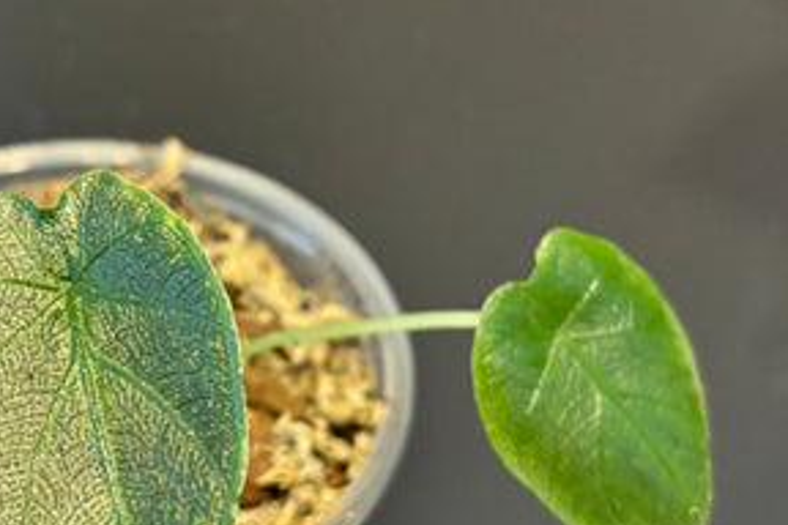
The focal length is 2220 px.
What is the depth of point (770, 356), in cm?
32.3
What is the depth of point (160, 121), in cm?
33.8
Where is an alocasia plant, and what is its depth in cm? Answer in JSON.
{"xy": [160, 419], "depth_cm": 19.7}
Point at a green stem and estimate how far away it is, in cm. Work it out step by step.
Position in the image: (359, 329)
Endpoints: (244, 343), (480, 313)
Span in pixels = √((480 − 244)² + (343 − 313)²) = 238 px
Physical span ≈ 2.6 cm
Depth = focal length × physical span / span in pixels = 2220 × 2.6 / 238 = 24.3 cm
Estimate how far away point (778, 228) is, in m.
0.334
